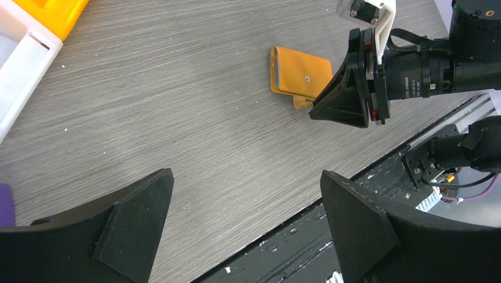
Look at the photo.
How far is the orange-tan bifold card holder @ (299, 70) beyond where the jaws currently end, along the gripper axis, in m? 0.255 m
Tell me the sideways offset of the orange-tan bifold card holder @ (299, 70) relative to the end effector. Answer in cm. 8.0 cm to the right
